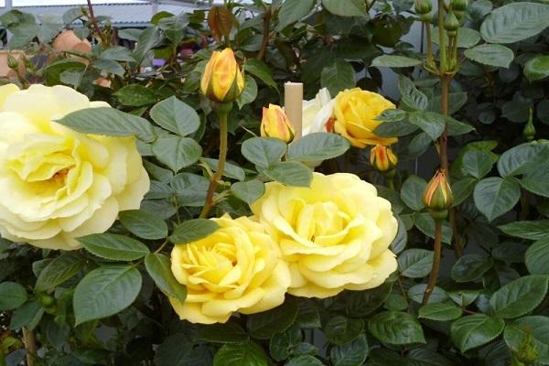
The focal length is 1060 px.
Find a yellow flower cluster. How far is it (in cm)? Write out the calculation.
Location: (289, 250)
Opposite edges: (170, 299), (392, 213)
Apparent size = √((392 - 170)² + (299 - 213)²) = 238 px
Physical size ≈ 16.2 cm
Depth = focal length · physical size / apparent size = 1060 · 16.2 / 238 = 72.2 cm
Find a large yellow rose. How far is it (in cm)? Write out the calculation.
Location: (330, 233)
Opposite edges: (263, 197), (394, 268)
Apparent size = √((394 - 263)² + (268 - 197)²) = 149 px
Physical size ≈ 10.4 cm
Depth = focal length · physical size / apparent size = 1060 · 10.4 / 149 = 74.0 cm
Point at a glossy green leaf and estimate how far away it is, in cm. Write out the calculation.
Location: (114, 246)
Opposite edges: (78, 240), (148, 252)
Apparent size = √((148 - 78)² + (252 - 240)²) = 71 px
Physical size ≈ 4.8 cm
Depth = focal length · physical size / apparent size = 1060 · 4.8 / 71 = 71.7 cm
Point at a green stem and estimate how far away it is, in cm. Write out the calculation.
Location: (221, 159)
Opposite edges: (206, 217), (228, 103)
Apparent size = √((228 - 206)² + (217 - 103)²) = 116 px
Physical size ≈ 7.9 cm
Depth = focal length · physical size / apparent size = 1060 · 7.9 / 116 = 72.2 cm
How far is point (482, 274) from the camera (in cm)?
93.2
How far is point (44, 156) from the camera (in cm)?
71.7
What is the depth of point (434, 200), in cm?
76.0
